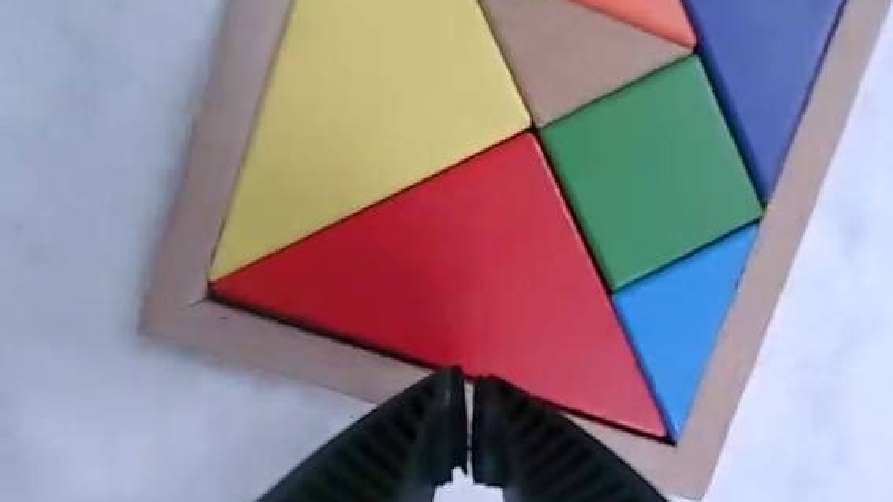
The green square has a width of 1.4 inches.
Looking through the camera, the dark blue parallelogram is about 5.9 inches away.
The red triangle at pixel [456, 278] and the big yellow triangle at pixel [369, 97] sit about 1.6 inches from each other.
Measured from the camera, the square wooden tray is 5.7 inches away.
